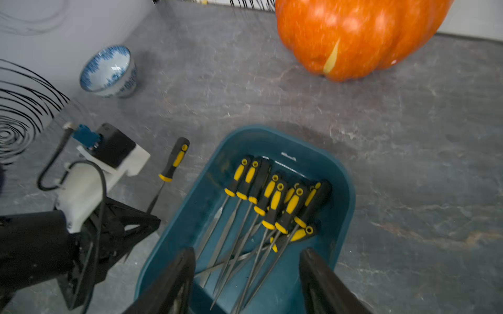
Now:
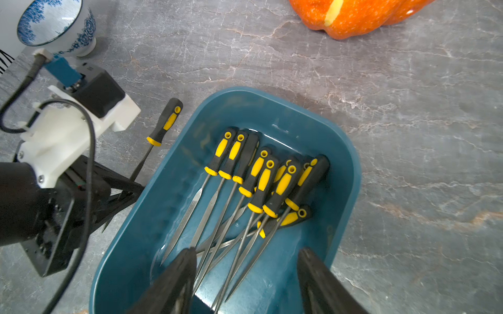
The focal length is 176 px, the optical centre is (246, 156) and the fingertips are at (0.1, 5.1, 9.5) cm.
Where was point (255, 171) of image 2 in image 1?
[268, 192]
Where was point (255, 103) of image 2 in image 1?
[267, 136]
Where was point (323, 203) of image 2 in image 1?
[327, 222]
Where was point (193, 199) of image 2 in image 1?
[214, 216]
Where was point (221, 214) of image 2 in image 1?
[239, 229]
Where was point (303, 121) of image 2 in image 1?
[307, 152]
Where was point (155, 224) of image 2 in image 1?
[183, 239]
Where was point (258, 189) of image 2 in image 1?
[270, 209]
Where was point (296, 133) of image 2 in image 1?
[302, 161]
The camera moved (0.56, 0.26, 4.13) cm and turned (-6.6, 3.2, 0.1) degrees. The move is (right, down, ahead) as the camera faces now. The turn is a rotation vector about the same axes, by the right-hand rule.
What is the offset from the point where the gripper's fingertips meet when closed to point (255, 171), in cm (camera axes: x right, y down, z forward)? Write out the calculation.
Same point in image 1: (268, 192)
Lens distortion: small
With the camera's turn undone = (268, 192) rotated by (6.6, -3.2, -0.1) degrees = (258, 171)
Parallax in x = 258 − 255 = 3 px, too small to triangulate
Depth ≈ 20.6 cm
Right of the camera ≈ 1.1 cm
Down from the camera ≈ 1.6 cm
From the fingertips = (right, down, depth) − fingertips = (1.1, 1.6, 20.6) − (0.1, 5.1, 9.5) = (1.0, -3.5, 11.1) cm
Is that point where the fingertips would close? no
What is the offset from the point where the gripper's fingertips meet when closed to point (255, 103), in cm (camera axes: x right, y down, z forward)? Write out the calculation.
Same point in image 1: (267, 136)
Lens distortion: small, but non-square pixels can throw off triangulation
Depth ≈ 19.0 cm
Right of the camera ≈ 1.0 cm
Down from the camera ≈ -5.3 cm
From the fingertips = (right, down, depth) − fingertips = (1.0, -5.3, 19.0) − (0.1, 5.1, 9.5) = (0.9, -10.4, 9.5) cm
Is that point where the fingertips would close? no
